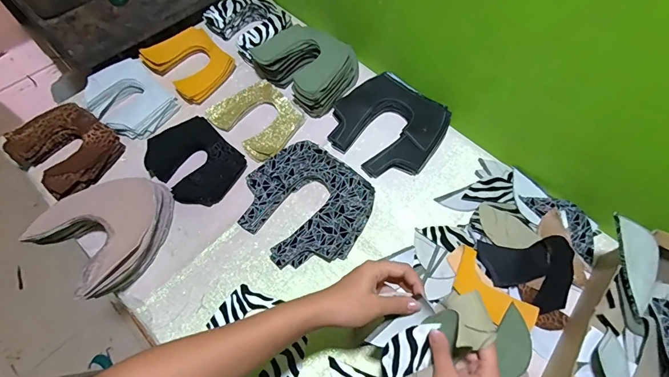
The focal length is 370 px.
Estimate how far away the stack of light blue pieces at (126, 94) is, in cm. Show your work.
Endpoints: (94, 73), (153, 133)
Physical size ≈ 15.9 cm
Size in the image = √((153 - 94)² + (133 - 73)²) = 84 px
Depth = focal length · physical size / size in the image = 370 · 15.9 / 84 = 70.0 cm
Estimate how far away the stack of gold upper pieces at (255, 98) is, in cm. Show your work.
Endpoints: (227, 97), (284, 146)
Physical size ≈ 14.0 cm
Size in the image = √((284 - 227)² + (146 - 97)²) = 75 px
Depth = focal length · physical size / size in the image = 370 · 14.0 / 75 = 69.1 cm
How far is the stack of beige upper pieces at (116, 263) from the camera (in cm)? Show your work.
Endpoints: (172, 195), (75, 294)
Physical size ≈ 21.0 cm
Size in the image = √((172 - 75)² + (294 - 195)²) = 139 px
Depth = focal length · physical size / size in the image = 370 · 21.0 / 139 = 55.9 cm
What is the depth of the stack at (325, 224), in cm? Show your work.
Endpoints: (247, 175), (349, 252)
Physical size ≈ 20.6 cm
Size in the image = √((349 - 247)² + (252 - 175)²) = 128 px
Depth = focal length · physical size / size in the image = 370 · 20.6 / 128 = 59.5 cm
